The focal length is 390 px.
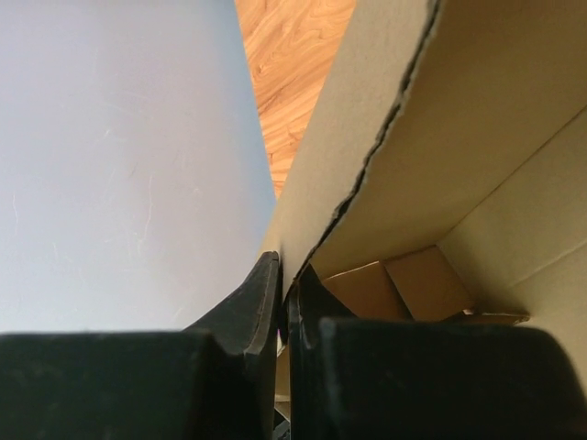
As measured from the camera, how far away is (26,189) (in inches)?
20.09

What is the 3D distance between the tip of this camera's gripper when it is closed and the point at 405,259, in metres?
0.183

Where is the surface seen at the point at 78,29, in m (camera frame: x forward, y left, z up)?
(0.530, 0.298, 0.264)

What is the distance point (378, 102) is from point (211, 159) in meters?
0.565

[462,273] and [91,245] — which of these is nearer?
[462,273]

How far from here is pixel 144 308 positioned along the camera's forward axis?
58.1cm

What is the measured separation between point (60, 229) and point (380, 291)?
456 millimetres

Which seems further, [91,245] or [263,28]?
[91,245]

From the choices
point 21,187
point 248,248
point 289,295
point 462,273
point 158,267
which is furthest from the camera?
point 248,248

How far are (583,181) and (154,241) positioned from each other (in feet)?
1.707

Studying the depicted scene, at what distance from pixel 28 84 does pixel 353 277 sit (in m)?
0.507

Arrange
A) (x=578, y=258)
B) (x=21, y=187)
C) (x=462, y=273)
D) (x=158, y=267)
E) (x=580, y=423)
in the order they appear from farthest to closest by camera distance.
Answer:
(x=158, y=267) → (x=21, y=187) → (x=462, y=273) → (x=578, y=258) → (x=580, y=423)

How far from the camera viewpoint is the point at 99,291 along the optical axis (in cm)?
55.3

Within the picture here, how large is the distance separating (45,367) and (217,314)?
0.058 m

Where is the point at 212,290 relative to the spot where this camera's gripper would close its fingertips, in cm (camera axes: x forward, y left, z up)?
(47.5, 12.0, -9.5)

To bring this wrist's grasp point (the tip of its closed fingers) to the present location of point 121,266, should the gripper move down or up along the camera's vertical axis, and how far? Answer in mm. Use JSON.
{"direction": "down", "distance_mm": 50}

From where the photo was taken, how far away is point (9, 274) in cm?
50.6

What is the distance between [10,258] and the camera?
50.6 centimetres

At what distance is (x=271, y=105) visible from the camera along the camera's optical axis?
0.547 metres

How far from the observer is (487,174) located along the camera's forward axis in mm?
238

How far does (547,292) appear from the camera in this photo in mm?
258

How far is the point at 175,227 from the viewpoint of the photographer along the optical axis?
1.956ft

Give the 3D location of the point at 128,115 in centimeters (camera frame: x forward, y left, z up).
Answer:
(56.2, 23.9, 15.1)

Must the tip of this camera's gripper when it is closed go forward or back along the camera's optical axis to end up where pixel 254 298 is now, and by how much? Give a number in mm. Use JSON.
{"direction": "back", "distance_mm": 51}

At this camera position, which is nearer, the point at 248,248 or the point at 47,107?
the point at 47,107

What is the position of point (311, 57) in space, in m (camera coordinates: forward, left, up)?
(0.431, -0.019, 0.179)

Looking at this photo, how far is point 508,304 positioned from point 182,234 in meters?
0.455
